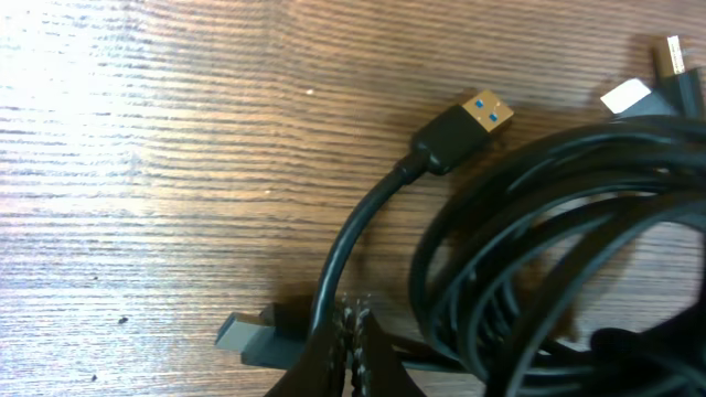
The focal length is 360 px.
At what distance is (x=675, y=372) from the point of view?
10.7 centimetres

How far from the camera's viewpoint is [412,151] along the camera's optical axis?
112mm

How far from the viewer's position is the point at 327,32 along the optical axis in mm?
104

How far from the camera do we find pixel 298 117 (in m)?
0.108

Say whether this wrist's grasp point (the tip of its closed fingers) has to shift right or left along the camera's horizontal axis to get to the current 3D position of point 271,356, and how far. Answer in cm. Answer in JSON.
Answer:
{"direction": "left", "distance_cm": 2.5}

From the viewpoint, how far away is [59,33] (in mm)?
93

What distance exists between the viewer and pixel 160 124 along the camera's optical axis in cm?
10.2

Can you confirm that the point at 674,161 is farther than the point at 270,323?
No

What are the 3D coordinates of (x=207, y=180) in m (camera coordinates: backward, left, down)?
(-0.108, 0.044, -0.006)

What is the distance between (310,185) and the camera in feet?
0.372

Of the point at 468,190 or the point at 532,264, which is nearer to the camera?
the point at 468,190

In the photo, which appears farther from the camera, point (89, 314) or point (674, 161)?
point (89, 314)

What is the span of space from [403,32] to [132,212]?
0.319 feet

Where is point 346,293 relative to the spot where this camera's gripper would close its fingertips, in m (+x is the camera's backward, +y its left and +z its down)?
(-0.029, 0.001, -0.001)

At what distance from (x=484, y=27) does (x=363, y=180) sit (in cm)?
6.1

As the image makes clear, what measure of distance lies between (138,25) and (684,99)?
16.8 cm

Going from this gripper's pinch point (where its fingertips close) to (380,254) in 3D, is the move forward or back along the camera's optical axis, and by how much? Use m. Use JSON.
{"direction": "forward", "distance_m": 0.028}

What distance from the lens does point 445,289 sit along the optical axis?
99mm

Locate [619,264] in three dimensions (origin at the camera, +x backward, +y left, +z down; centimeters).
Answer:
(-14.2, -10.6, 2.6)

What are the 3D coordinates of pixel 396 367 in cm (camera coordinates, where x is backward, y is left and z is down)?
(-6.3, -0.8, 3.0)

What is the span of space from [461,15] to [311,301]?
104 mm

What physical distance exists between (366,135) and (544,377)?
3.98 inches

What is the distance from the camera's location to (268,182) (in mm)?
111

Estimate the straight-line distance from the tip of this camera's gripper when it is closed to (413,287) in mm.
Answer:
27

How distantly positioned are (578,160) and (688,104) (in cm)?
5.8
